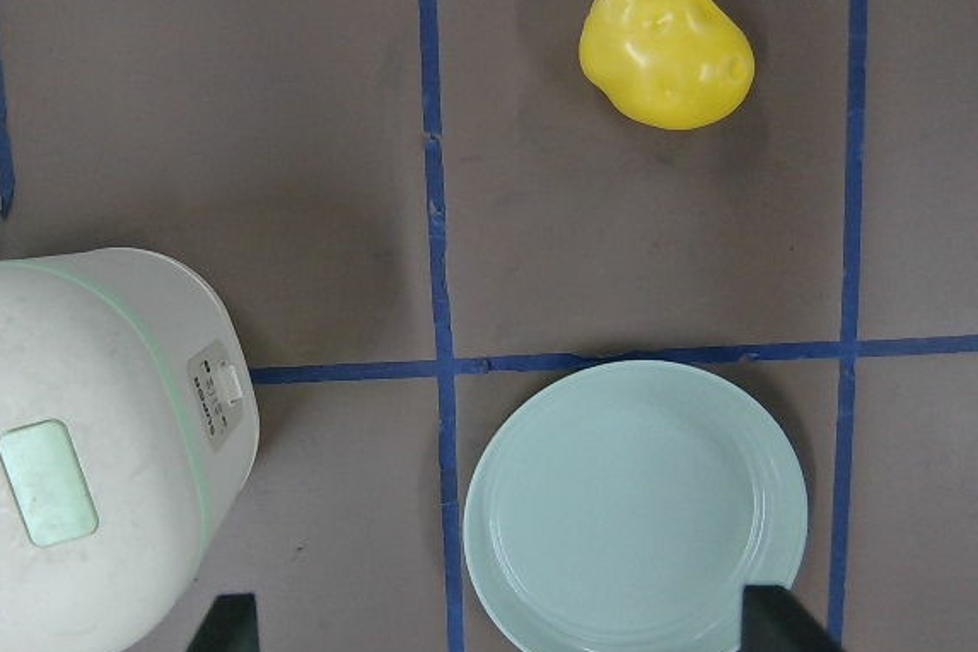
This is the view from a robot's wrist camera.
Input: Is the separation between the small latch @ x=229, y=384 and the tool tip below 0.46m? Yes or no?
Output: Yes
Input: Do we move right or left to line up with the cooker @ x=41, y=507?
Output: Left
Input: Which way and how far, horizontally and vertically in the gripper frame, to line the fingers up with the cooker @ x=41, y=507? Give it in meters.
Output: 0.155m to the left / 0.025m down
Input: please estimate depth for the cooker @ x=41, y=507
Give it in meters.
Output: 0.287m
